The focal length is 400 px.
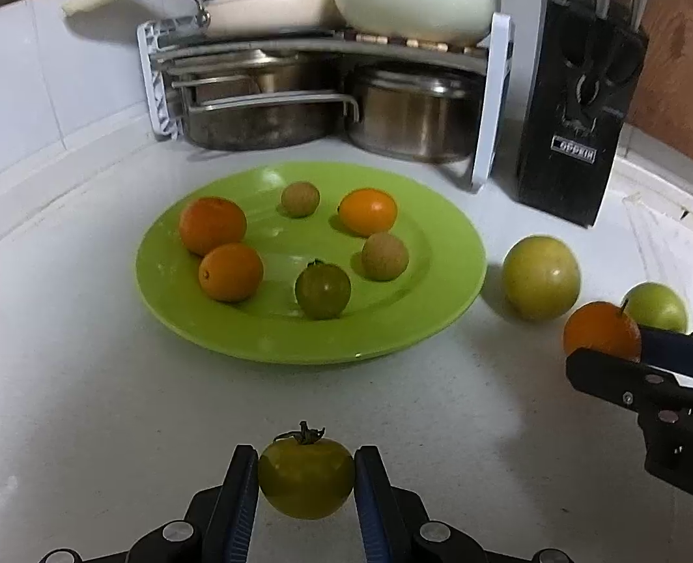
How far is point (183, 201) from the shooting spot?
28.3cm

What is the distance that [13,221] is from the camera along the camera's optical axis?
1.024 feet

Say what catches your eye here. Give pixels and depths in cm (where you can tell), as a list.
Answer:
- round lime-green plate (408, 330): 18.8 cm
- dark stalk (308, 435)

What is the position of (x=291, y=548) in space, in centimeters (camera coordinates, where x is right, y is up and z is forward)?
(-1.8, -9.6, 12.1)

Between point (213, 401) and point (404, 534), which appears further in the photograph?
point (213, 401)

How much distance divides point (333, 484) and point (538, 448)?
111 mm

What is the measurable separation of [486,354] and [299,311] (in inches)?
4.04

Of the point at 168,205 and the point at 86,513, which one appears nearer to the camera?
the point at 86,513

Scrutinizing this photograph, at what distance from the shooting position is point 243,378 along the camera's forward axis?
7.20 inches

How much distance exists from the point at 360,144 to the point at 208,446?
36.1 centimetres

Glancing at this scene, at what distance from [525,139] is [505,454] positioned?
29.3cm

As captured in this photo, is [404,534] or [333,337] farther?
[333,337]

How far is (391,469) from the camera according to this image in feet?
0.491

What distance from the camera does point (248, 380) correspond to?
18.2 centimetres

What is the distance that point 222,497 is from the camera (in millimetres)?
78

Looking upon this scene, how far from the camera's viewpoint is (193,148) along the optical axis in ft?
1.458

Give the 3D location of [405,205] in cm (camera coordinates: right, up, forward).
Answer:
(4.5, 5.8, 29.8)

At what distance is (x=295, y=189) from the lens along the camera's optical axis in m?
0.283
